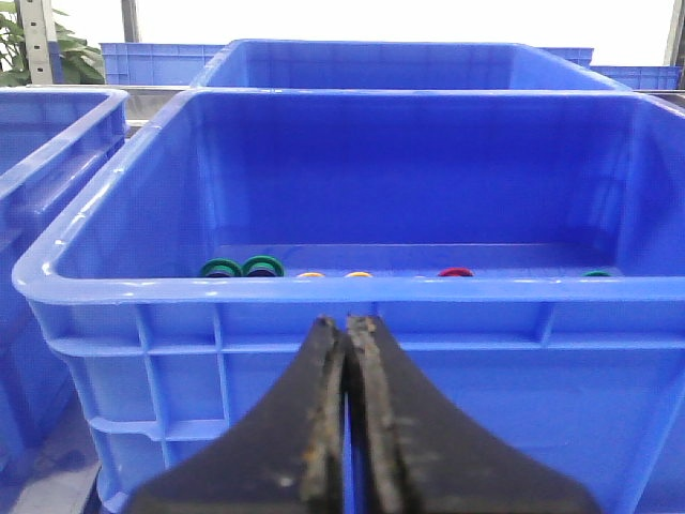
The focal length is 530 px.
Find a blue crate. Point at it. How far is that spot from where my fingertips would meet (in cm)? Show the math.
Where the fingertips would meet: pixel (341, 385), depth: about 11.6 cm
Blue crate: pixel (250, 63), depth: about 74.8 cm
Ahead = object depth - fingertip depth = 74.8 - 11.6 = 63.2 cm
Right of the fingertips: about -13.0 cm
Down from the fingertips: about -27.5 cm
Distance = sqrt(ahead^2 + right^2 + down^2) = sqrt(63.2^2 + (-13.0)^2 + (-27.5)^2) = 70.1 cm
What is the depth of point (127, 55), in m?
1.361
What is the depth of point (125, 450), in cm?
24.2
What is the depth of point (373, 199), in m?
0.512
